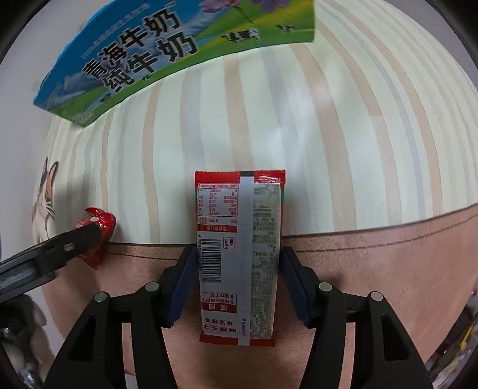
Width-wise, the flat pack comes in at 2.0 in.
